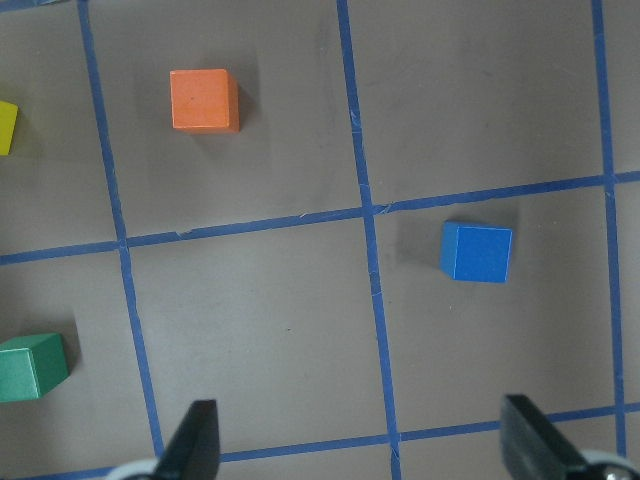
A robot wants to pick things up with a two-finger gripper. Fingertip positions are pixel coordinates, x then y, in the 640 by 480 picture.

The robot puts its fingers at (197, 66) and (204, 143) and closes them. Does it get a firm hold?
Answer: Yes

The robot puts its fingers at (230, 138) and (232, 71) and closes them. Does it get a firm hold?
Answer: Yes

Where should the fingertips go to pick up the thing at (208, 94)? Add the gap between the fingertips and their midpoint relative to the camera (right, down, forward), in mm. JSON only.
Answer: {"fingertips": [[170, 106], [248, 104]], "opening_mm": 71, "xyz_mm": [-103, -123, 424]}

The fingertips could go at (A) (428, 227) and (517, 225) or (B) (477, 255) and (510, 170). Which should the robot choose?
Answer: A

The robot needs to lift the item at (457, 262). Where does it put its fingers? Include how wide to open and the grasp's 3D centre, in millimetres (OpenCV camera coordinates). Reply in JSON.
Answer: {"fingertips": [[461, 294], [476, 204]], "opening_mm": 86, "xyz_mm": [138, 9, 435]}

